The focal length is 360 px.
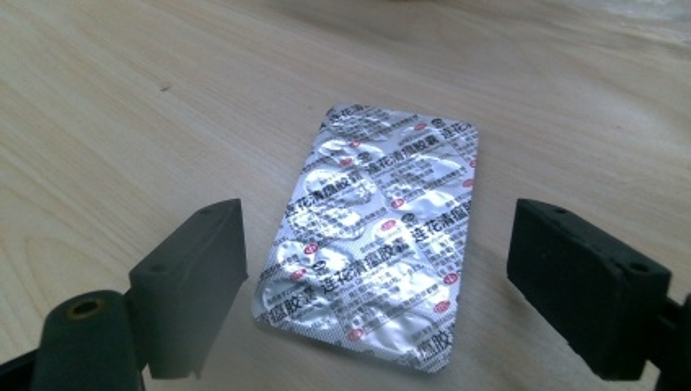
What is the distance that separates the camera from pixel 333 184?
0.121m

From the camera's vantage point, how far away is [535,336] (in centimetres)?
10.2

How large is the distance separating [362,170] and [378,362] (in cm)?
6.1

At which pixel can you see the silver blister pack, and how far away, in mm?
(378, 237), 109 mm

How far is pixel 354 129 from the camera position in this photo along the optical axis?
133 millimetres

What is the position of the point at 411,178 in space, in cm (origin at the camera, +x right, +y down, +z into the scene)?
(2.2, -0.6, 11.9)

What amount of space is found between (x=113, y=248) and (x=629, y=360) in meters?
0.151

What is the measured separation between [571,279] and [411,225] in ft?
0.154

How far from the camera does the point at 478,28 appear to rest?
0.167m

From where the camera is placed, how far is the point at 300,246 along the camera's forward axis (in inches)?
4.35

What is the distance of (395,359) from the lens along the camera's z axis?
96mm

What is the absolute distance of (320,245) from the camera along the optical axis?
4.33 inches

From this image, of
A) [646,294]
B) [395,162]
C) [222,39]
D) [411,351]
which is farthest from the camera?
[222,39]

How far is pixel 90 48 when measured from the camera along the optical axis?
0.620 feet

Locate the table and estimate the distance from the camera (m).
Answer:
(105, 105), 0.166 m

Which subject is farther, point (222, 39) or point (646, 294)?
point (222, 39)

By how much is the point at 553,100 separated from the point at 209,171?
0.141 meters

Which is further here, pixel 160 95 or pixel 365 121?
pixel 160 95

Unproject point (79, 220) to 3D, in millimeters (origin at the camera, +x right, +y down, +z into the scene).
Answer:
(-102, 10, 135)
